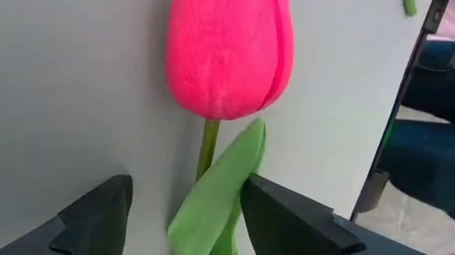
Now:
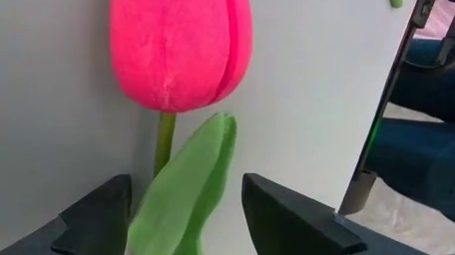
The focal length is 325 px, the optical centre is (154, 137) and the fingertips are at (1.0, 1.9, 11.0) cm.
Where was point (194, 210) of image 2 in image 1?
[232, 210]
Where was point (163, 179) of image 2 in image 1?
[205, 181]
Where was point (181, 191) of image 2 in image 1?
[224, 191]
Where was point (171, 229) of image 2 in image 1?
[210, 227]
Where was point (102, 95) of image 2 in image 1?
[154, 104]
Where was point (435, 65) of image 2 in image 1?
[447, 69]
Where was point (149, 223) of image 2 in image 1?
[190, 221]
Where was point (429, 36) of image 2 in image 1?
[444, 37]
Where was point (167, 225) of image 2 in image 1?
[206, 223]
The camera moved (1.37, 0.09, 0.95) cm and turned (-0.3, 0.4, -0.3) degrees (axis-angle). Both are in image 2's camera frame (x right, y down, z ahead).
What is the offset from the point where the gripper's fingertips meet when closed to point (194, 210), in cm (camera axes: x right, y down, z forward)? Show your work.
Match in image 1: (232, 210)
Lens distortion: small
Without the rotation = (232, 210) rotated by (0.3, -0.4, 0.3) degrees = (229, 208)
Shift in x = 229 - 194 = 35 px
Pixels from centre = 229 - 154 = 75 px
Depth = (focal length × move right - pixels from centre × move ahead) / shift = (325 × 1.37 - 75 × 0.95) / 35 = (445.25 - 71.25) / 35 = 374 / 35 = 10.7 cm
Right of the camera = (x - centre x) × depth / focal length = (194 - 154) × 10.7 / 325 = 1.3 cm
Down from the camera = (y - centre y) × depth / focal length = (210 - 137) × 10.7 / 325 = 2.4 cm
From the fingertips = (right, down, depth) - fingertips = (1.3, 2.4, 10.7) - (1.0, 1.9, 11.0) = (0.3, 0.5, -0.3) cm
Between the fingers? yes
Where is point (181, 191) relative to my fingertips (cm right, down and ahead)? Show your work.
Match in image 1: (224, 191)
Lens distortion: small
Without the rotation = (224, 191) rotated by (0.3, -0.4, 0.3) degrees = (221, 190)
Shift in x = 221 - 181 = 40 px
Pixels from centre = 221 - 154 = 67 px
Depth = (focal length × move right - pixels from centre × move ahead) / shift = (325 × 1.37 - 67 × 0.95) / 40 = (445.25 - 63.65) / 40 = 381.6 / 40 = 9.5 cm
Right of the camera = (x - centre x) × depth / focal length = (181 - 154) × 9.5 / 325 = 0.8 cm
Down from the camera = (y - centre y) × depth / focal length = (191 - 137) × 9.5 / 325 = 1.6 cm
From the fingertips = (right, down, depth) - fingertips = (0.8, 1.6, 9.5) - (1.0, 1.9, 11.0) = (-0.2, -0.3, -1.5) cm
Between the fingers? yes
